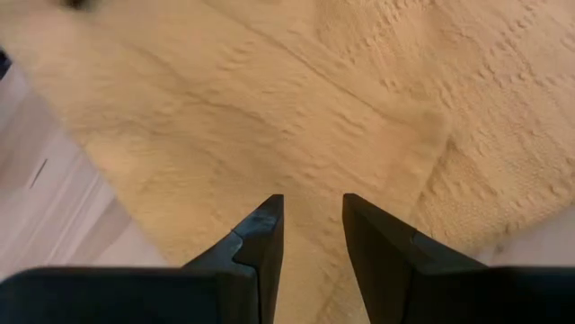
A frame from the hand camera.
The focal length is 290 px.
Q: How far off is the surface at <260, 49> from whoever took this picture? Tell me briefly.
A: Close to 179 mm.
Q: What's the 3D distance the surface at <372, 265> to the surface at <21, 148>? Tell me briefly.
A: Approximately 213 mm.
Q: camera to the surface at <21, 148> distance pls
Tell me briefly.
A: 177 mm, roughly.
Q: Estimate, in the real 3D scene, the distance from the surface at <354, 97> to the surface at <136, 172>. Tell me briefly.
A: The distance is about 137 mm.
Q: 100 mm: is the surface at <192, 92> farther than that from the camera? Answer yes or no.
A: yes
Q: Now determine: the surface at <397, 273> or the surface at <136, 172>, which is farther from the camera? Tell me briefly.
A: The more distant is the surface at <136, 172>.
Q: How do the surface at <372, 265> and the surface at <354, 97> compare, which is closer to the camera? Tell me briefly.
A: The surface at <372, 265>.
